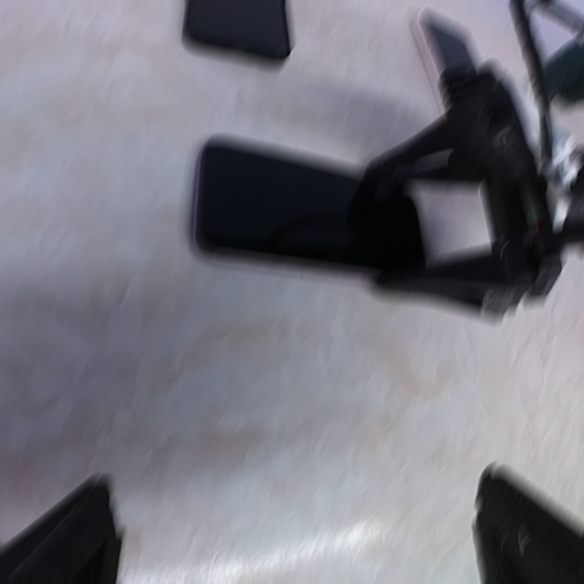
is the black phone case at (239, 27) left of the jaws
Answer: Yes
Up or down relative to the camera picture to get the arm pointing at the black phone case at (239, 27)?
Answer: up
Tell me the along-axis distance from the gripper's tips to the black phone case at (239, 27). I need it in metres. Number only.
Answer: 0.241
